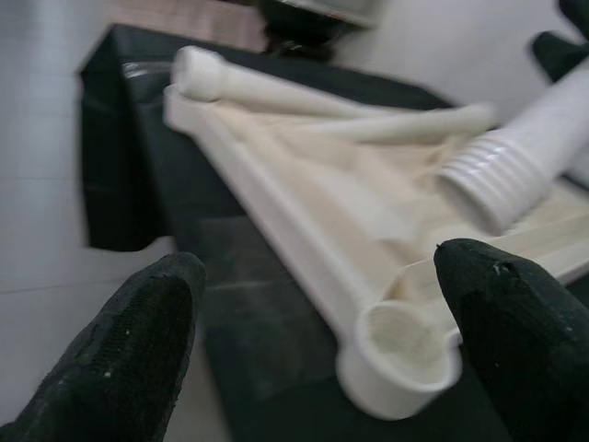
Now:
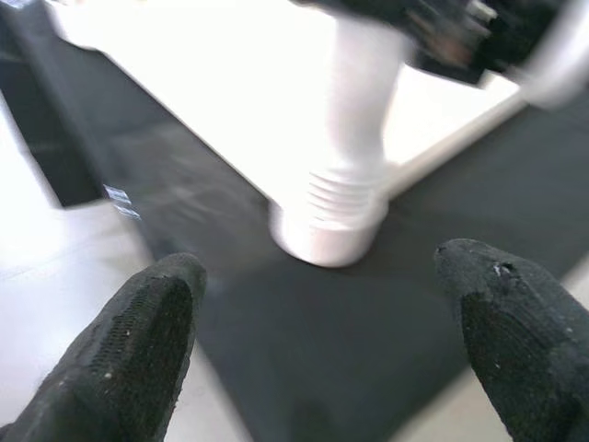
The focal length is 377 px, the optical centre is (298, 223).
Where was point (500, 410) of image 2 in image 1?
on the gripper
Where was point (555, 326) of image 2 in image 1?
on the gripper
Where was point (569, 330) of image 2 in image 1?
on the gripper
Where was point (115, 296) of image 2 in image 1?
on the gripper
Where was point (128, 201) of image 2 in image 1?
hidden
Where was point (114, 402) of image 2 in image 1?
on the gripper
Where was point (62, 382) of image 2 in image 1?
on the gripper
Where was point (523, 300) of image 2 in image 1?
on the gripper
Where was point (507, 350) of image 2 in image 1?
on the gripper
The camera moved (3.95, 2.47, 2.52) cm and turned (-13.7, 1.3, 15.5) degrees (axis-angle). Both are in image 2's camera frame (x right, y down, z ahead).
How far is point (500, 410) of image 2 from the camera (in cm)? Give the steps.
Same point in image 1: it moves with the camera, so can't triangulate
Depth by eye ≈ 7.3 cm
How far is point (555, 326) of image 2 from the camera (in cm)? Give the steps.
Same point in image 1: it moves with the camera, so can't triangulate
Depth by eye ≈ 6.2 cm
